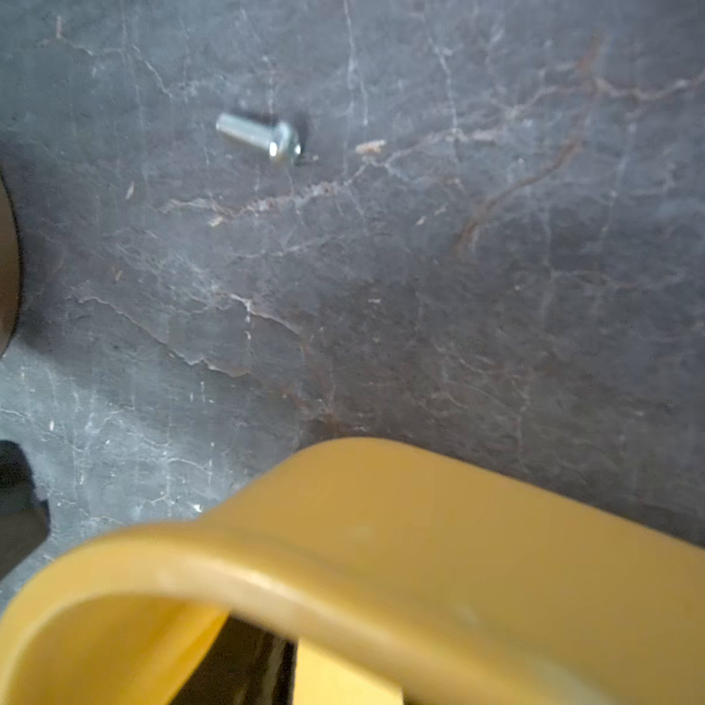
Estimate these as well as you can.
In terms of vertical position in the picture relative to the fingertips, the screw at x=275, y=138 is further up.
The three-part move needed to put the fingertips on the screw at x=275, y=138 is 20 mm left, 86 mm up and 52 mm forward.
